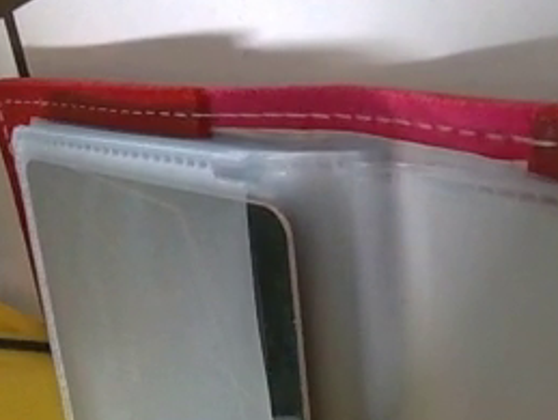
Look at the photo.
Estimate the real-world distance between the surface at [203, 266] and the grey card located at [158, 395].

2.3 cm

What's the z-distance of the grey card located at [158, 395] from the camera?

10.8 cm

From this vantage point, how far off is the surface at [222, 113]?

9.4 cm

ok so the surface at [253, 218] and the surface at [113, 80], which one is further away from the camera in this shot

the surface at [113, 80]

What's the 3D distance the surface at [500, 190] to the surface at [253, 218]?

2.6 cm

In this picture, how far from the camera is the surface at [44, 186]?

11.5 cm

